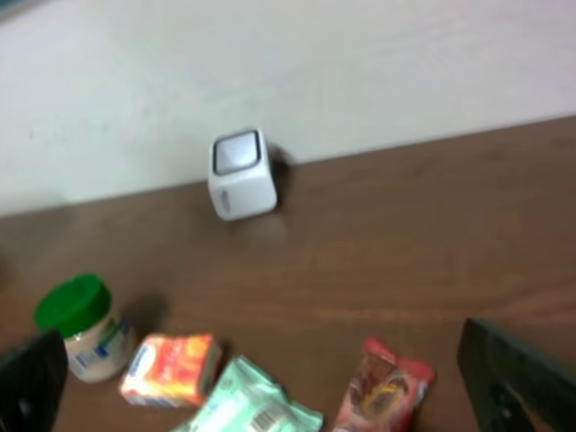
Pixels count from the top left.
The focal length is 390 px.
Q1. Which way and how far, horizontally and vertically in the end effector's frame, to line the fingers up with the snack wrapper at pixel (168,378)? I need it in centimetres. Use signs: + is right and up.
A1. (-7.1, -17.4)

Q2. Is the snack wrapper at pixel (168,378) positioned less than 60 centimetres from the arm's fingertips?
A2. yes

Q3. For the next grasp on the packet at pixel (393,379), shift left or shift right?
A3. right

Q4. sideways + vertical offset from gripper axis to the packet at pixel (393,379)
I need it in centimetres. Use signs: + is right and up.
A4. (9.1, -14.0)

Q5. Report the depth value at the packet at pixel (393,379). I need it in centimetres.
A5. 26.2

